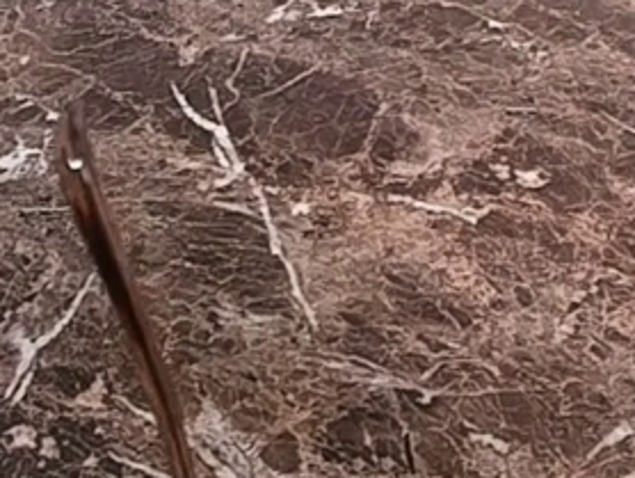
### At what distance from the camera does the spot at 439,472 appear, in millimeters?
Maybe 285 millimeters.

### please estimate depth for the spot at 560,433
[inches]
It's about 11.4 inches away.

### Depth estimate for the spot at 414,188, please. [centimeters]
I'd estimate 36.2 centimeters.

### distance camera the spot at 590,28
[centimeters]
The depth is 41.9 centimeters.

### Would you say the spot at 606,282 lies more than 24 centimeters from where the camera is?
yes

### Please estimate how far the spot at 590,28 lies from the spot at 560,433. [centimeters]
About 24.0 centimeters apart.

